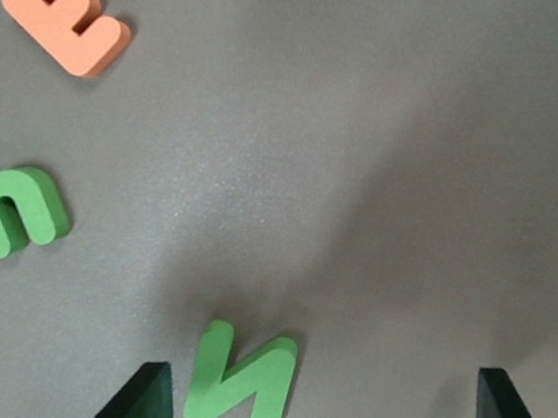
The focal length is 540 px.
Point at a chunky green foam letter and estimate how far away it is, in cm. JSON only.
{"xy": [218, 389], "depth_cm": 16.3}
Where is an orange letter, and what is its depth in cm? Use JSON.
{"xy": [58, 13], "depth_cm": 14.7}
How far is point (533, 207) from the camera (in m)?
0.162
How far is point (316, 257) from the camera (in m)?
0.164
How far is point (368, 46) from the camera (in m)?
0.156
